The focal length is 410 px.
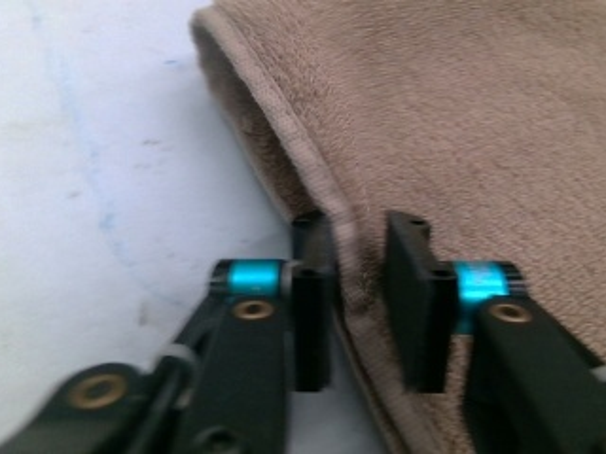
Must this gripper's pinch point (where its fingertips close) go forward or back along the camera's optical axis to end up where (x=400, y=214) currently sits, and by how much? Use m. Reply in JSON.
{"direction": "back", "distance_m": 0.023}

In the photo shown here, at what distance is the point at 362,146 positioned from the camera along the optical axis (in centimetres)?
11.1

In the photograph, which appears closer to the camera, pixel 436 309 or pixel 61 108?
pixel 436 309

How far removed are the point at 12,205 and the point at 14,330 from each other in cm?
3.5

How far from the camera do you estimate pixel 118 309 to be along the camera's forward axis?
0.102 meters

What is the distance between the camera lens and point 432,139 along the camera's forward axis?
118mm

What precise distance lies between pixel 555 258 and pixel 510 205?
1.7 cm

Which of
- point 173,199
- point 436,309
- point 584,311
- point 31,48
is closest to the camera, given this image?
point 436,309

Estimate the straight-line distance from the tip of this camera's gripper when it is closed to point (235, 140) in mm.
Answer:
51

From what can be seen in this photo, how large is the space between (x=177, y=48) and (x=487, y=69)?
0.360ft

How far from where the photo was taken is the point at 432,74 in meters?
0.133

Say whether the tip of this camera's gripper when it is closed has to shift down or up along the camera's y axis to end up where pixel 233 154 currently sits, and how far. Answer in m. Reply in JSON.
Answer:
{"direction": "up", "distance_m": 0.030}

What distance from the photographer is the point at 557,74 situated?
0.145 m

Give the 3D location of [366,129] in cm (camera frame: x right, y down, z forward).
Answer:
(1.8, -2.7, 11.5)

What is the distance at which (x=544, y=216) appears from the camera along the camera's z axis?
0.347ft

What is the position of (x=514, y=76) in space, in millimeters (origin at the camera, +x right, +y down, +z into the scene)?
(74, -53, 140)

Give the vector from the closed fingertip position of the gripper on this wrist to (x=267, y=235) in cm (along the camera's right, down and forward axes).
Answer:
(-2.3, -0.5, 0.0)

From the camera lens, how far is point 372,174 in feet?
0.352

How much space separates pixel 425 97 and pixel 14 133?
12.4cm

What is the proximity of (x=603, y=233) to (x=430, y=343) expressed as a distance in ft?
0.222

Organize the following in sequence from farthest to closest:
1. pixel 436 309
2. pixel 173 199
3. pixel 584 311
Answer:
pixel 173 199 > pixel 584 311 > pixel 436 309

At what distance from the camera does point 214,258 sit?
11.1cm

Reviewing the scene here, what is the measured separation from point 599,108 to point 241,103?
123 millimetres

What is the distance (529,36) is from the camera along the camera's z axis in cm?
15.3

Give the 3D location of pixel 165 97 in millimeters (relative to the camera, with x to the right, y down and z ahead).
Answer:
(-45, -43, 136)

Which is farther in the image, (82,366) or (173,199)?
(173,199)

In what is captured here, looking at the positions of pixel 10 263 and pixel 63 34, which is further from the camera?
pixel 63 34
